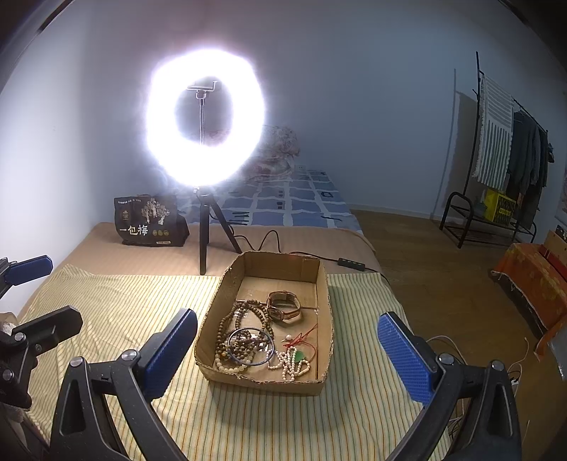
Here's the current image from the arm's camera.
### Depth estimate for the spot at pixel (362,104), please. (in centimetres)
About 136.8 cm.

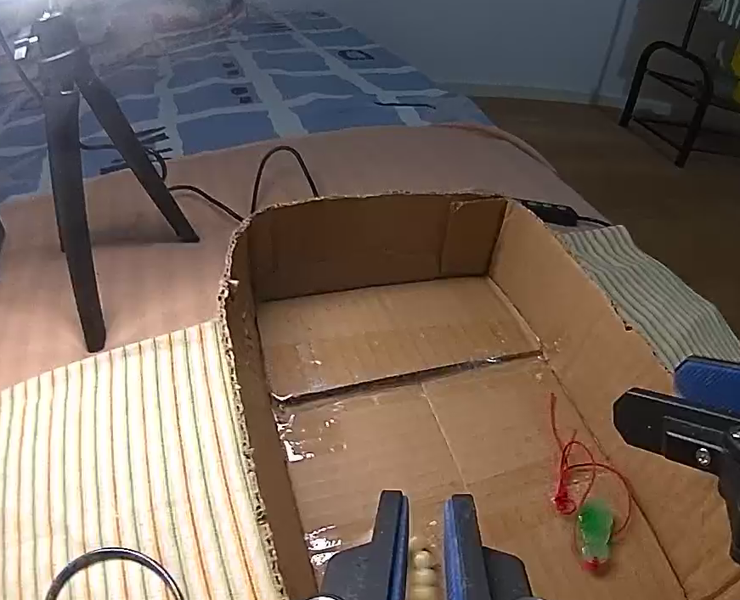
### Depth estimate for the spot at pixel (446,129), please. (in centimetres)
About 57.7 cm.

